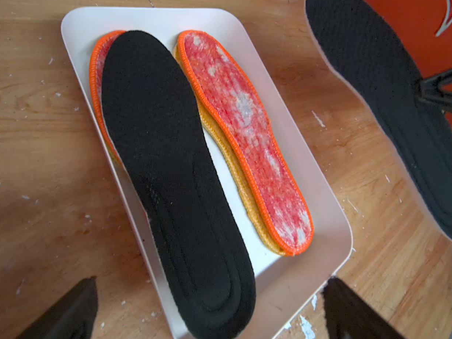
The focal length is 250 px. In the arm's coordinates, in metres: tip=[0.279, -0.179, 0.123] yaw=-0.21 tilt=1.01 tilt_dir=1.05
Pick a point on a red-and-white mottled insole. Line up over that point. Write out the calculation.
Red-and-white mottled insole: pixel (95, 70)
Going straight down, the gripper lands at: (145, 287)
Offset right in the picture ≈ -0.061 m
Offset up in the picture ≈ 0.143 m
Picture right, in the arm's axes = (cos(yaw), sin(yaw)) = (cos(-0.21), sin(-0.21)) = (0.978, -0.208)
Picture up, in the arm's axes = (-sin(yaw), cos(yaw)) = (0.208, 0.978)
Move = offset right * picture right + offset up * picture up = -0.061 * (0.978, -0.208) + 0.143 * (0.208, 0.978) = (-0.030, 0.153) m
New position = tip + move = (0.279, -0.179) + (-0.030, 0.153) = (0.249, -0.026) m
Distance to move = sqrt((-0.030)^2 + 0.153^2) = 0.156 m
Already lined up (within 0.02 m)? 0.156 >= 0.02, so no
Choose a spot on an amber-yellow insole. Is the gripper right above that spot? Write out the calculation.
Amber-yellow insole: pixel (246, 204)
Going straight down, the gripper lands at: (145, 287)
Offset right in the picture ≈ 0.087 m
Offset up in the picture ≈ 0.065 m
Picture right, in the arm's axes = (cos(yaw), sin(yaw)) = (cos(-0.21), sin(-0.21)) = (0.978, -0.208)
Picture up, in the arm's axes = (-sin(yaw), cos(yaw)) = (0.208, 0.978)
Move = offset right * picture right + offset up * picture up = 0.087 * (0.978, -0.208) + 0.065 * (0.208, 0.978) = (0.099, 0.045) m
New position = tip + move = (0.279, -0.179) + (0.099, 0.045) = (0.378, -0.134) m
Distance to move = sqrt(0.099^2 + 0.045^2) = 0.109 m
Lined up (within 0.02 m)? 0.109 >= 0.02, so no
